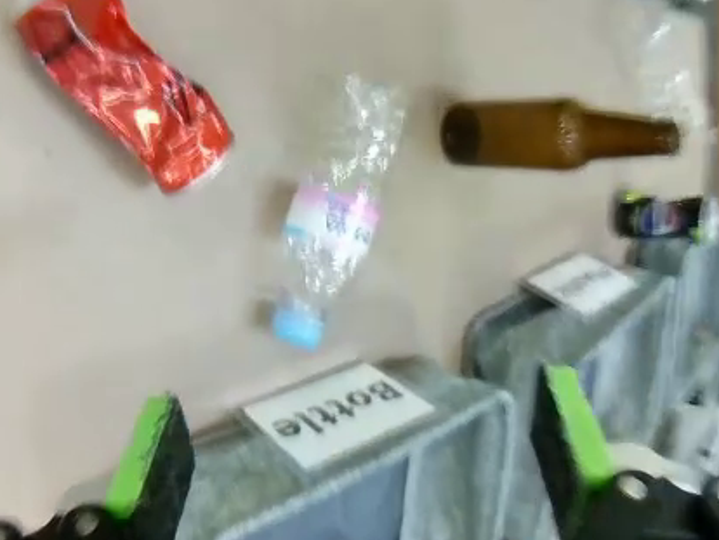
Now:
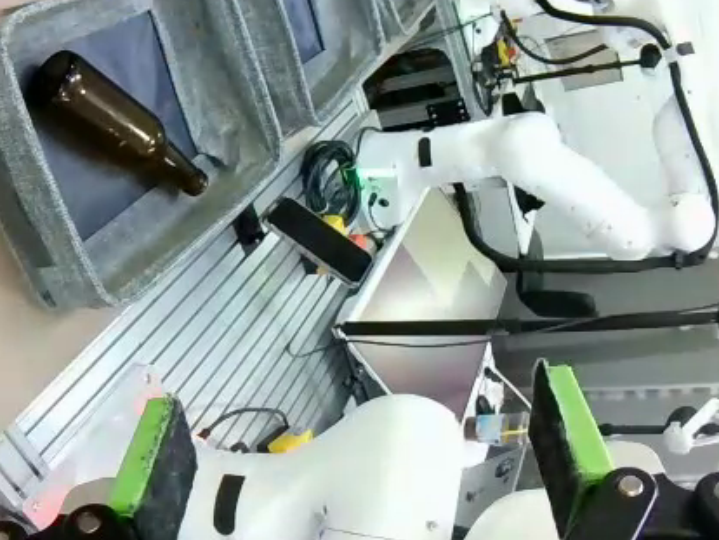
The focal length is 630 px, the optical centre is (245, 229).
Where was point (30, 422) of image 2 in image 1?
out of view
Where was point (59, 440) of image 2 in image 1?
out of view
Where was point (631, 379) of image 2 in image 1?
out of view
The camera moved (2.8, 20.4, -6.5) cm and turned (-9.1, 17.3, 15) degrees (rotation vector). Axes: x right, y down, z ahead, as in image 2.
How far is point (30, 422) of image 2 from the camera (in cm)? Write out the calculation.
Same point in image 1: out of view, so can't triangulate
Depth by eye ≈ 59.4 cm
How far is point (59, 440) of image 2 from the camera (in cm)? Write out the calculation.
Same point in image 1: out of view, so can't triangulate
Depth by eye ≈ 62.5 cm
